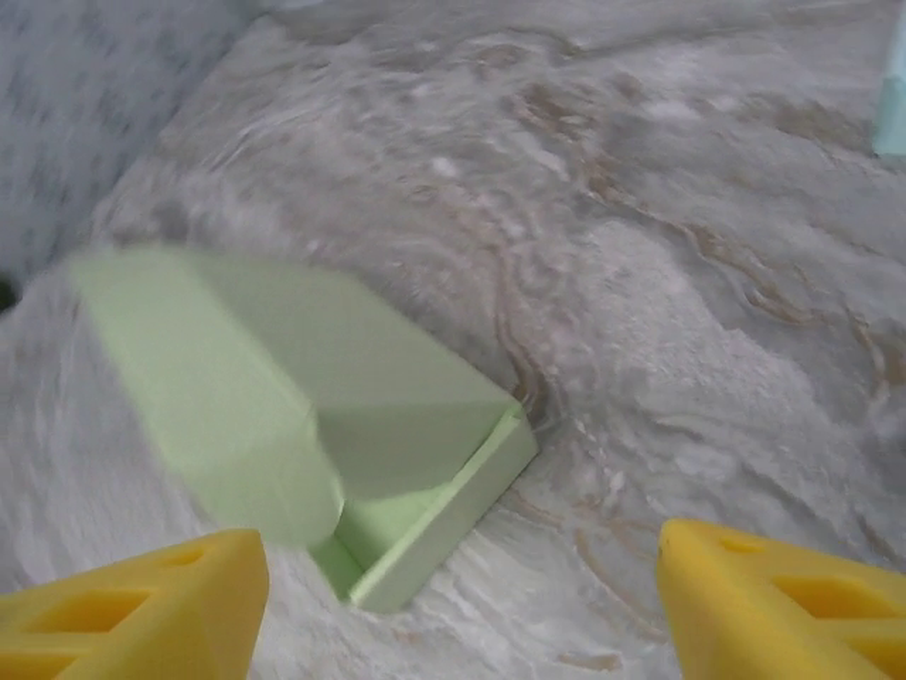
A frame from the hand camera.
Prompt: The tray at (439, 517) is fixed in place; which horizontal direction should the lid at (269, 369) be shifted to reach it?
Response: right

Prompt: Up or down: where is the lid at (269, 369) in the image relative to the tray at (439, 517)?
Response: up

